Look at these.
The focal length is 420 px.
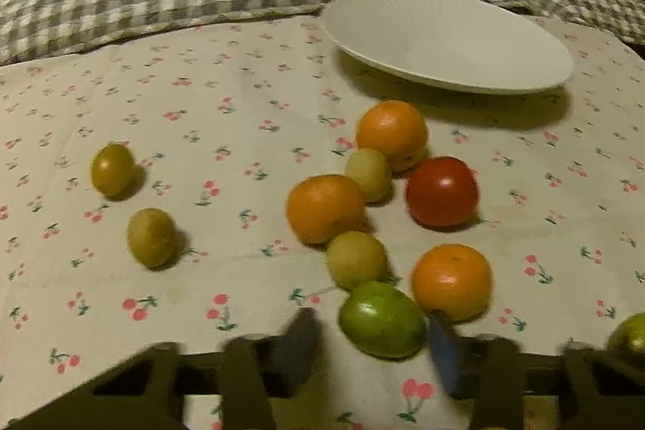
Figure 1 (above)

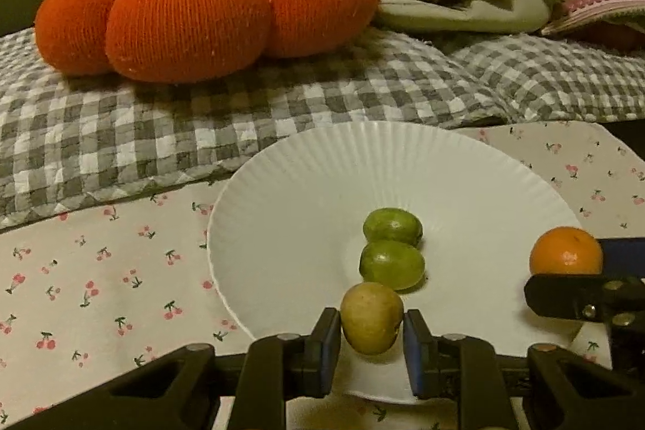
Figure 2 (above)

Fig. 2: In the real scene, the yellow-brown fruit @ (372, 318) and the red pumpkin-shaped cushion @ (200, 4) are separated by 235 mm, point to point.
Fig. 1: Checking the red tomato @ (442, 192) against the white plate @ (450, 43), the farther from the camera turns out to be the white plate.
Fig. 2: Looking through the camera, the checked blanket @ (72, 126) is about 246 mm away.
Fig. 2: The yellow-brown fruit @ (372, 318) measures 22 mm across.
